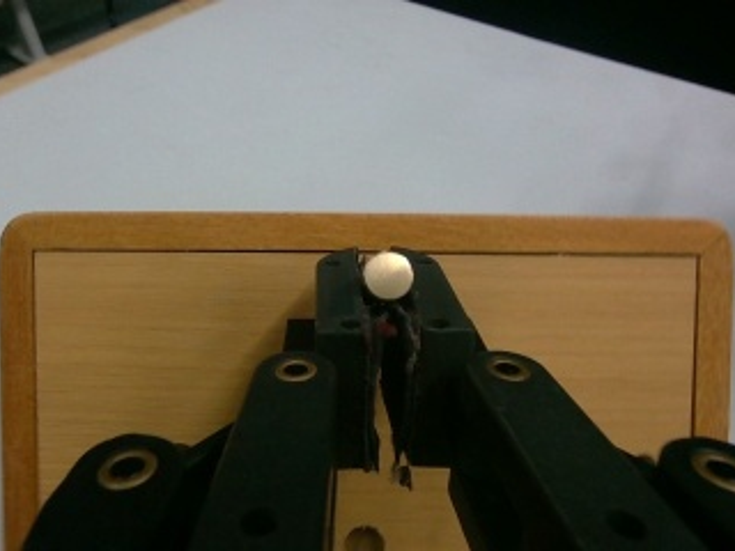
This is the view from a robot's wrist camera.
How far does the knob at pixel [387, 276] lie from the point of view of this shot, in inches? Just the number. 3.3
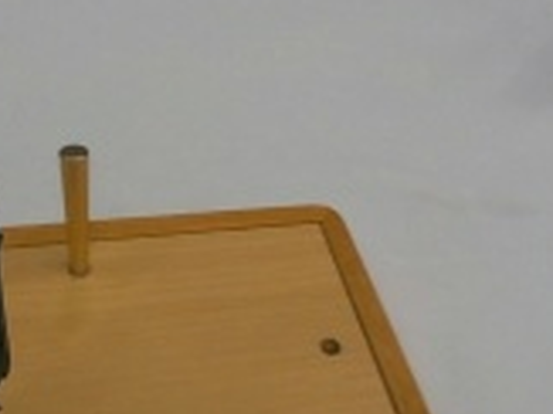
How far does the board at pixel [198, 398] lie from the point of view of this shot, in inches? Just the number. 7.5
